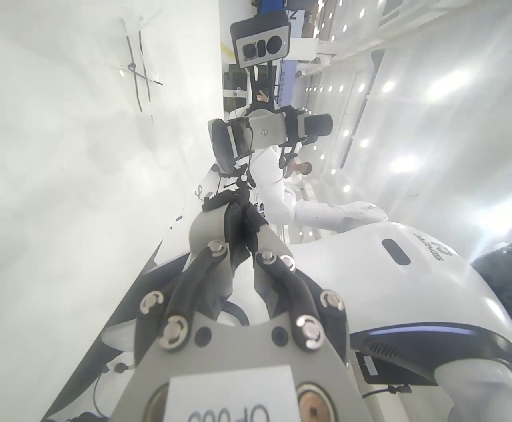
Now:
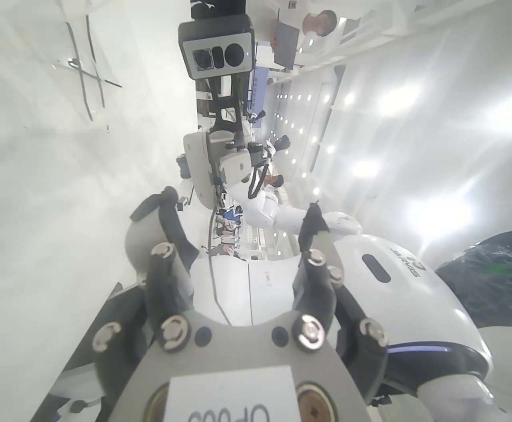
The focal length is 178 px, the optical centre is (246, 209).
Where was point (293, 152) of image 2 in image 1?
[322, 148]
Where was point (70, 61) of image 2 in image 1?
[129, 65]
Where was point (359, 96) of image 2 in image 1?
[399, 82]
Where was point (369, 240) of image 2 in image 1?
[392, 226]
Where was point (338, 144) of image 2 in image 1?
[373, 137]
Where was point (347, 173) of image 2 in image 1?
[383, 169]
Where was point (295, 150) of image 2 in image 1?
[323, 145]
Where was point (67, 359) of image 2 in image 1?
[123, 294]
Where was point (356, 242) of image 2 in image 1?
[377, 228]
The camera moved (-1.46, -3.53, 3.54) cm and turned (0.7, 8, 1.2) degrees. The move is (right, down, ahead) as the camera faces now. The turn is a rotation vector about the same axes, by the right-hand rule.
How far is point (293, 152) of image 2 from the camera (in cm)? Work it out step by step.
Match in image 1: (322, 148)
Lens distortion: small
Corrected for the turn = (322, 148) rotated by (-0.7, -8, -1.2) degrees = (293, 152)
Disparity in x = 293 - 293 = 0 px, too small to triangulate
Estimated depth: about 638.3 cm
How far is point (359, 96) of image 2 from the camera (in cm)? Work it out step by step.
Match in image 1: (399, 82)
Lens distortion: small
Corrected for the turn = (399, 82) rotated by (-0.7, -8, -1.2) degrees = (357, 95)
Disparity in x = 357 - 359 = -2 px, too small to triangulate
Estimated depth: about 441.3 cm
